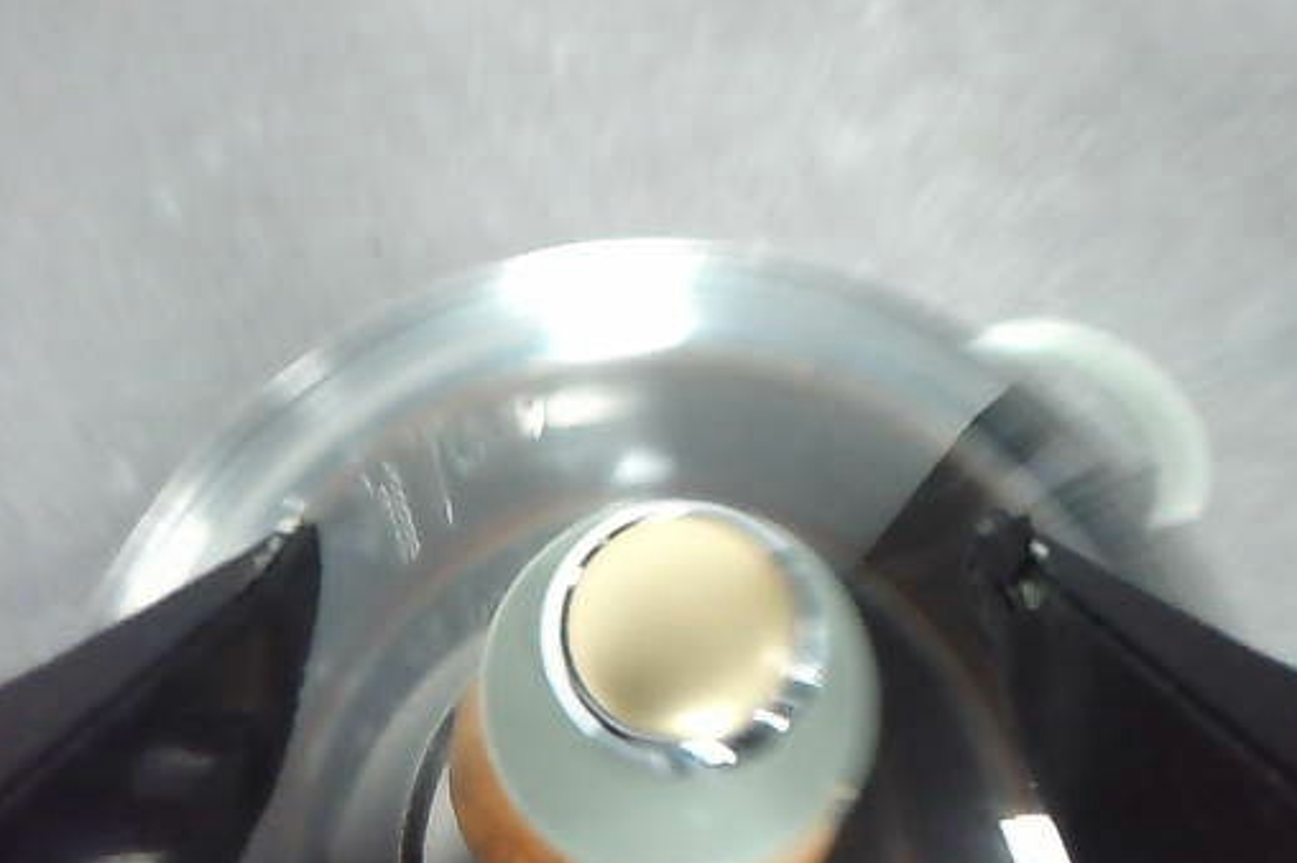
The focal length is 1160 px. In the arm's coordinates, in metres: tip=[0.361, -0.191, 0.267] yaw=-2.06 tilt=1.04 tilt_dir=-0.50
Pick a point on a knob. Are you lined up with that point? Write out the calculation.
Knob: pixel (685, 639)
Spot straight below the gripper: (647, 756)
Gap right in the picture ≈ 0.006 m
Gap up in the picture ≈ 0.016 m
Picture right, in the arm's axes = (cos(yaw), sin(yaw)) = (cos(-2.06), sin(-2.06)) = (-0.470, -0.883)
Picture up, in the arm's axes = (-sin(yaw), cos(yaw)) = (0.883, -0.470)
Move = gap right × picture right + gap up × picture up = 0.006 × (-0.470, -0.883) + 0.016 × (0.883, -0.470) = (0.011, -0.013) m
New position = tip + move = (0.361, -0.191) + (0.011, -0.013) = (0.372, -0.204) m
Distance to move = √(0.011² + (-0.013)²) = 0.017 m
Lined up (within 0.02 m)? 0.017 < 0.02, so yes
